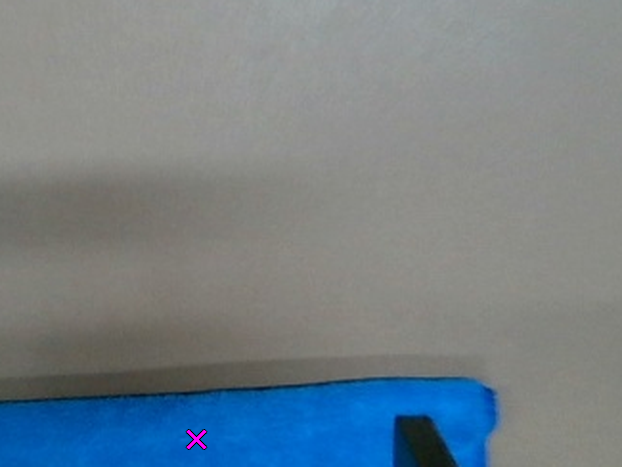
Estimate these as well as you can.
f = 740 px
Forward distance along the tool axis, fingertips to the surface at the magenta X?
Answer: 5.6 in.
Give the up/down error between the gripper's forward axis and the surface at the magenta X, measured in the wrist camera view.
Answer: 2.9 in down.
